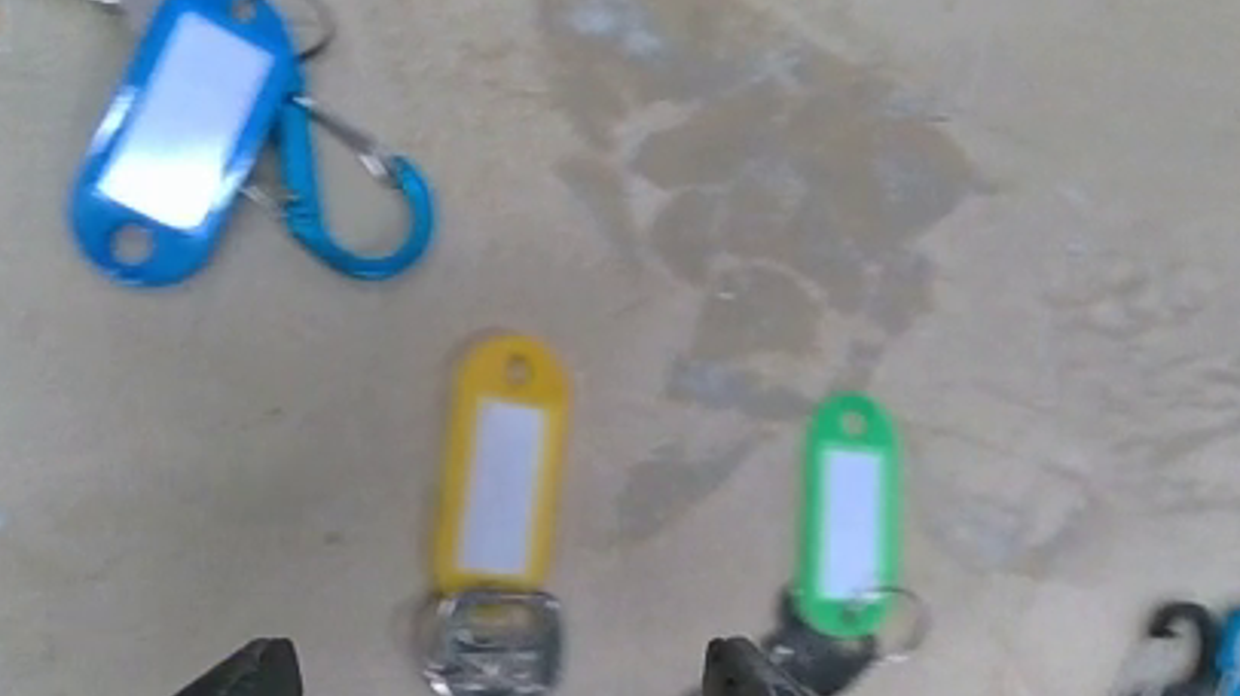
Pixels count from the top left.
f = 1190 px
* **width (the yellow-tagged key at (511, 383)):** 2.1 cm
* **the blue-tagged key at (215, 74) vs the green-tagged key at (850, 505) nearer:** The blue-tagged key
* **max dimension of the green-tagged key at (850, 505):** 4.9 cm
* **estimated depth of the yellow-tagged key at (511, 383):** 20.9 cm
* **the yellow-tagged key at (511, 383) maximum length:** 4.3 cm
